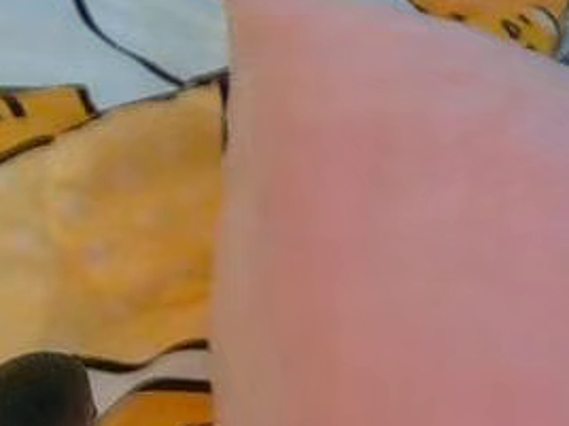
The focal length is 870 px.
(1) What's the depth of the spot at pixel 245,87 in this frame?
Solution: 12.5 in.
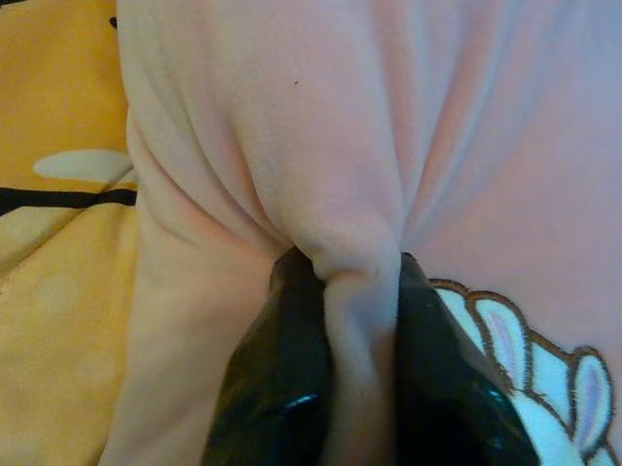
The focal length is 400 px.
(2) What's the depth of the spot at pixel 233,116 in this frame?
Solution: 3.0 in.
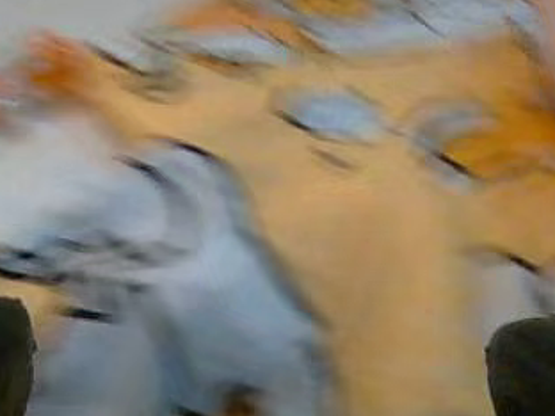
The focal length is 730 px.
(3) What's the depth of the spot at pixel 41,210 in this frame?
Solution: 17.3 in.
